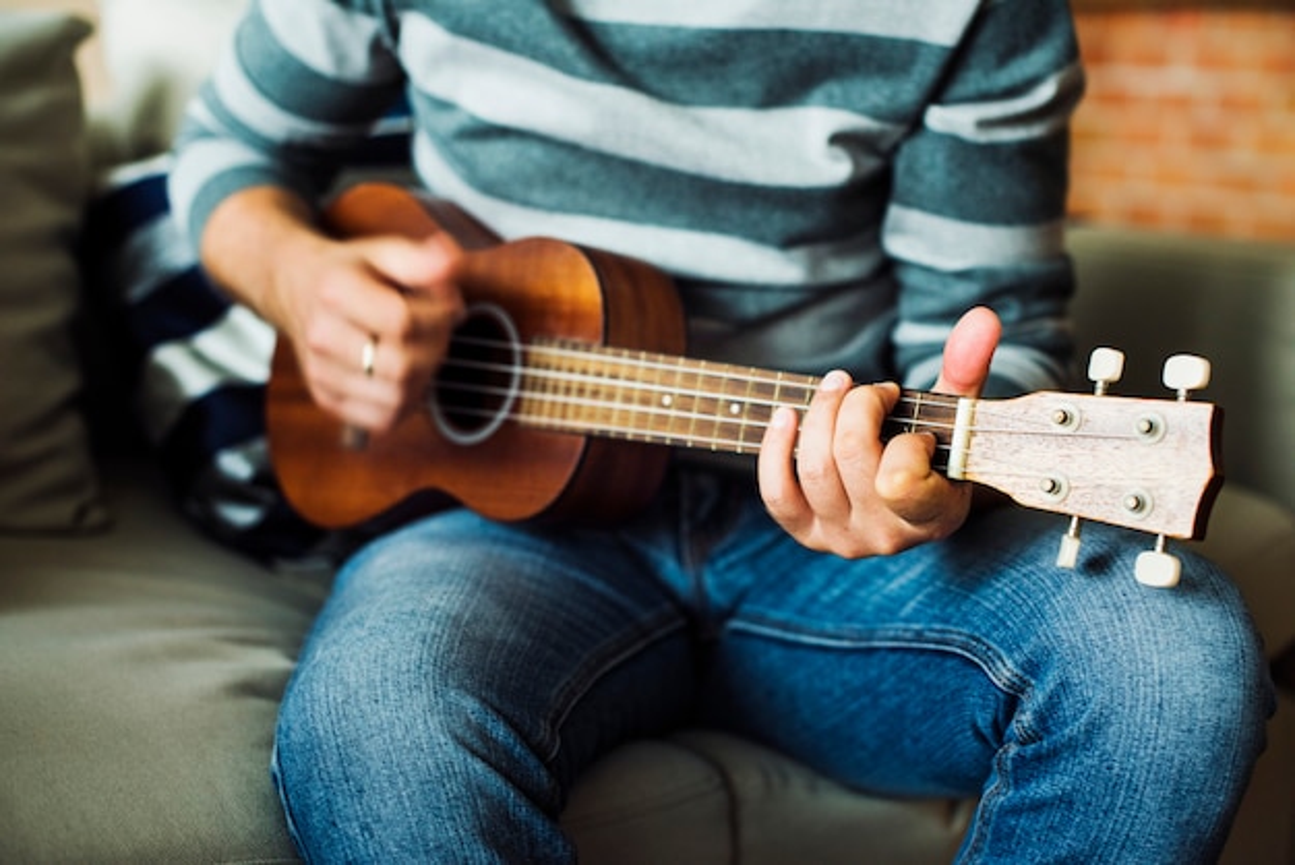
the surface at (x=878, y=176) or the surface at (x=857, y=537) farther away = the surface at (x=878, y=176)
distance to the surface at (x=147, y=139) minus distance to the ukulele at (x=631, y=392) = 42.0 cm
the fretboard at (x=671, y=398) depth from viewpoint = 110.6 cm
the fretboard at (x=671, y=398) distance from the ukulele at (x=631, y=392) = 3.0 cm
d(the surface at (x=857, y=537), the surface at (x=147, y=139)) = 74.7 cm
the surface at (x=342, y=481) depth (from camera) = 127.1 cm
